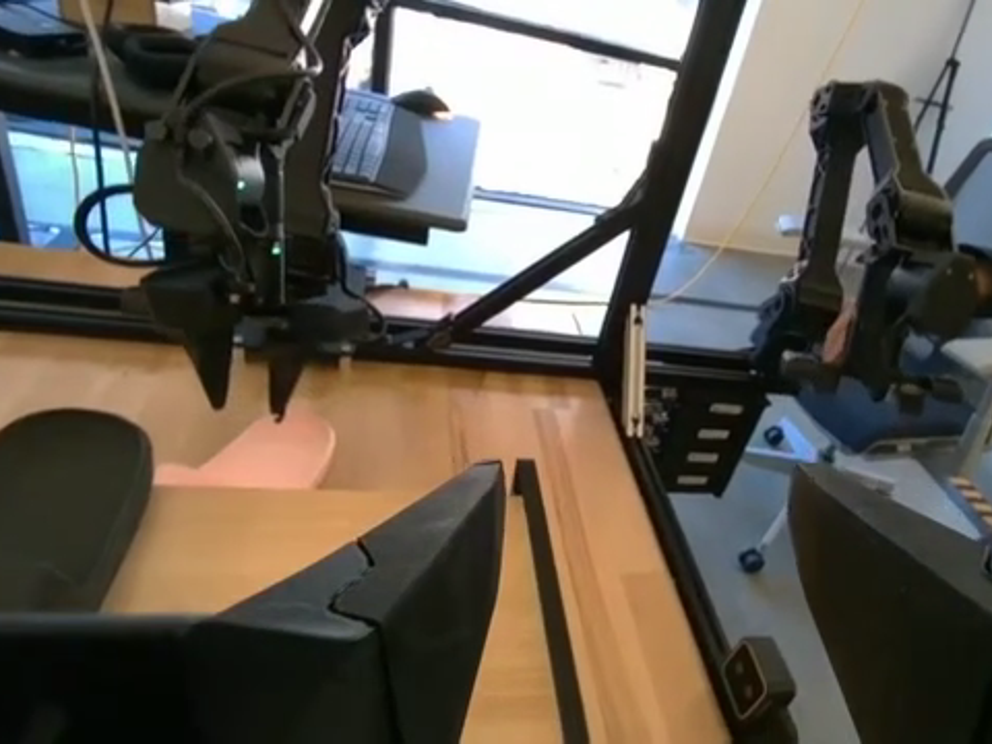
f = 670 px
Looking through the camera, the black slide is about 11.3 in away.
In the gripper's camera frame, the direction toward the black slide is down.
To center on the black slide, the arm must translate left.
